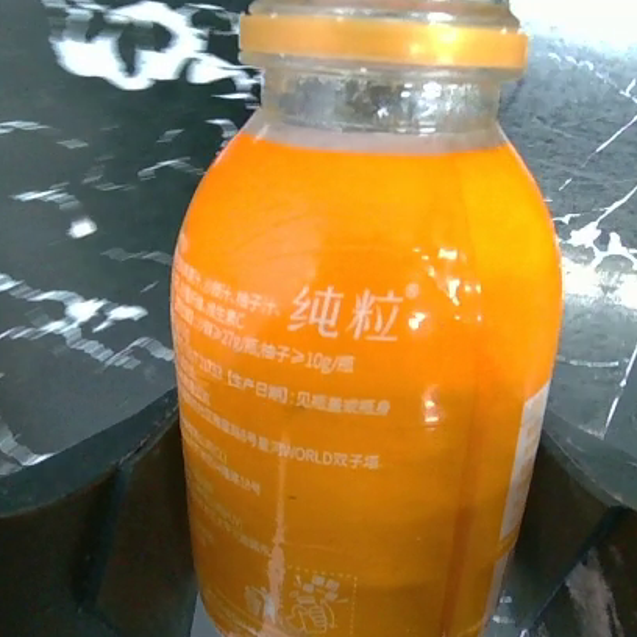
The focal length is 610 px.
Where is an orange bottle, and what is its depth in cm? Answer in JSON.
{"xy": [367, 280], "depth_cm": 7.3}
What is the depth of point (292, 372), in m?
0.077
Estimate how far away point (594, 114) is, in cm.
18.2
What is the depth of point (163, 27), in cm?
18.1
